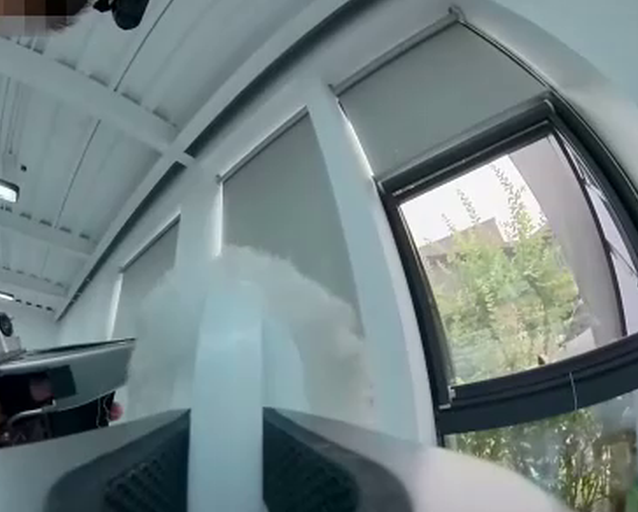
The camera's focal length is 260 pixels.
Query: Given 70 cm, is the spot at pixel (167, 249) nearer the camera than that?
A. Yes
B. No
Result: B
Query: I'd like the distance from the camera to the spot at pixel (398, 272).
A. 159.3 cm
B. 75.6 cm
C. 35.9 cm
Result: B
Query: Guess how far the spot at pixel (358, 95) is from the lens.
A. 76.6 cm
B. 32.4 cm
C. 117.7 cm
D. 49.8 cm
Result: C
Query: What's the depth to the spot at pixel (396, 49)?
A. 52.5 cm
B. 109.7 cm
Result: B
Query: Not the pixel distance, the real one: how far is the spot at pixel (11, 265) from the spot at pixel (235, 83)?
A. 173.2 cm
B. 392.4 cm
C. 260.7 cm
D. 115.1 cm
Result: B
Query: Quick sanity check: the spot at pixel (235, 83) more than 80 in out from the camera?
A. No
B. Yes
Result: A
